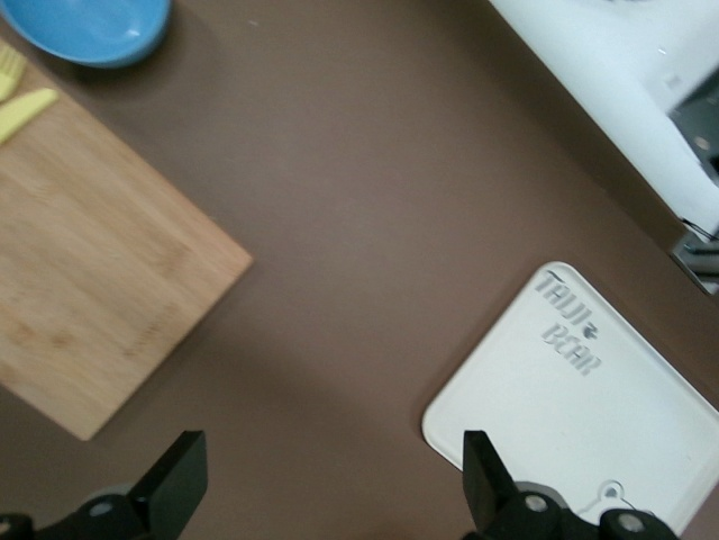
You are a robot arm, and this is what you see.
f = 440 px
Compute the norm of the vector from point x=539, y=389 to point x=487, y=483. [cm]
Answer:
44.4 cm
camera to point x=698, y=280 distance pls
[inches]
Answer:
21.5 in
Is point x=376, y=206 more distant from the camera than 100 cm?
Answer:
Nope
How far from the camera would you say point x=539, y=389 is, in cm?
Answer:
51.7 cm
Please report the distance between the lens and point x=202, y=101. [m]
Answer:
0.436 m
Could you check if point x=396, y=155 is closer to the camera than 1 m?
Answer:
Yep
